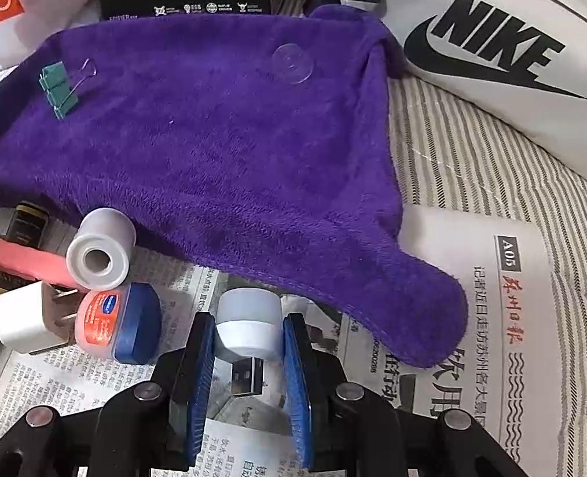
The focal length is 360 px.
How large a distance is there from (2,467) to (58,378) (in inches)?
4.29

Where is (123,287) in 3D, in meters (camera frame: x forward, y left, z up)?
(0.143, 0.074, -0.022)

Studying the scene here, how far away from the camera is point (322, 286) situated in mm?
150

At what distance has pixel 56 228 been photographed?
17.9 cm

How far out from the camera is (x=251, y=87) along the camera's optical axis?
247 mm

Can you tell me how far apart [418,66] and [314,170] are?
0.144 m

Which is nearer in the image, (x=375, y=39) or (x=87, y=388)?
(x=87, y=388)

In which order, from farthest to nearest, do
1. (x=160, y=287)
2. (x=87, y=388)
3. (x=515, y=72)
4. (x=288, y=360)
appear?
(x=515, y=72)
(x=160, y=287)
(x=87, y=388)
(x=288, y=360)

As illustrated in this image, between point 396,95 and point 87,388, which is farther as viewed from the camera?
point 396,95

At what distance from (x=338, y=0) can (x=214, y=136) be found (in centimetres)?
25.6

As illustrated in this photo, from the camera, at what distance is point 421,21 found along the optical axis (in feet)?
0.711

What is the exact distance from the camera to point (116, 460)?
0.050 metres

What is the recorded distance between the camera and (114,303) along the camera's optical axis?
0.446 feet

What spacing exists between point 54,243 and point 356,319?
0.171 metres

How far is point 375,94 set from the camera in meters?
0.196

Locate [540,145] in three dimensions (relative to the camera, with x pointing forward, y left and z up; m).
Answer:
(0.228, -0.201, 0.072)

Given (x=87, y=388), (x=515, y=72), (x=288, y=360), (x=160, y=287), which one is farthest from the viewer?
(x=515, y=72)

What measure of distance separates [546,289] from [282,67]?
228 mm

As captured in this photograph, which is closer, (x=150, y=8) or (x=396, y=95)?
(x=396, y=95)

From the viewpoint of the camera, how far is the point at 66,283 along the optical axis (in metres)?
0.144

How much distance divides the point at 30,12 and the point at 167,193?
1.166 feet

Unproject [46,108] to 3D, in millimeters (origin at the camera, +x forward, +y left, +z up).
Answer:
(246, 218, 118)

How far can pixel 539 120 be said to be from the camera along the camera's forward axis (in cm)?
21.0
